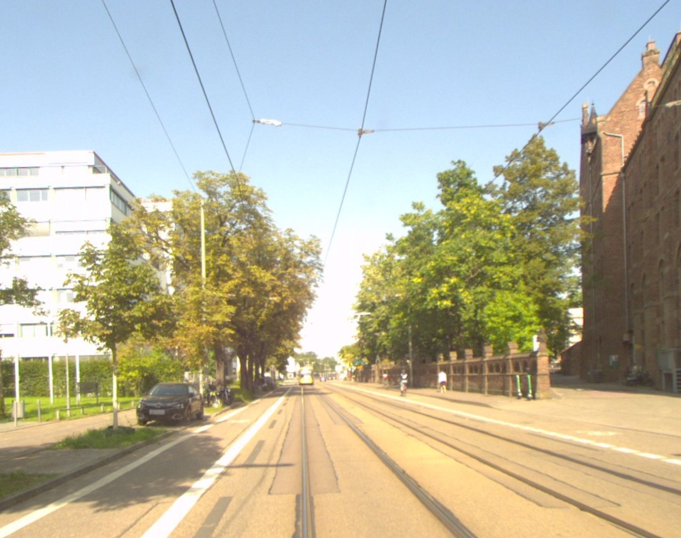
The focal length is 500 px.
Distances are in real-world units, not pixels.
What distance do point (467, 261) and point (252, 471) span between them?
3107 centimetres

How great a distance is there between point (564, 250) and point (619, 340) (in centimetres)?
1098

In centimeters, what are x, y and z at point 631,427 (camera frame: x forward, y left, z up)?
(1393, -811, -445)

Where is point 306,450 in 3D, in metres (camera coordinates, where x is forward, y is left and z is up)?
(10.52, 0.77, -4.01)

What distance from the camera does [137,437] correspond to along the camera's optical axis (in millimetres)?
12422

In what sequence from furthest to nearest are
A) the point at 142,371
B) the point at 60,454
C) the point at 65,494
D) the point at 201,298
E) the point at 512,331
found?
the point at 142,371, the point at 512,331, the point at 201,298, the point at 60,454, the point at 65,494

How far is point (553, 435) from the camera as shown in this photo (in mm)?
12526

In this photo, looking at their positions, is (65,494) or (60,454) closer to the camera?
(65,494)

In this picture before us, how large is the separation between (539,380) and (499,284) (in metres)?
17.6

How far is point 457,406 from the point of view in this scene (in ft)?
78.2

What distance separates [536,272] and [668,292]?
9.23m

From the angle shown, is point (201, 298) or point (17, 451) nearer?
point (17, 451)

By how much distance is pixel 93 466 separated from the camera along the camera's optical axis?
8.97m

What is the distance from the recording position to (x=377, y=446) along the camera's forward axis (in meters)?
10.9

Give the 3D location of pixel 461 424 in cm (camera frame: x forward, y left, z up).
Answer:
(1525, -376, -486)

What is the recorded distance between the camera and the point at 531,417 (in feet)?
58.5

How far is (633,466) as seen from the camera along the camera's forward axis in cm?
828

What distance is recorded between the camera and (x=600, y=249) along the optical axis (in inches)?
2098

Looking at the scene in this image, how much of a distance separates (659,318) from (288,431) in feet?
111

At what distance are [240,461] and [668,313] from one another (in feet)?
112

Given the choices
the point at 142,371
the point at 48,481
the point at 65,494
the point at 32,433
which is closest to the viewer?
the point at 65,494

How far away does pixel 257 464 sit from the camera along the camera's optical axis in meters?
9.02
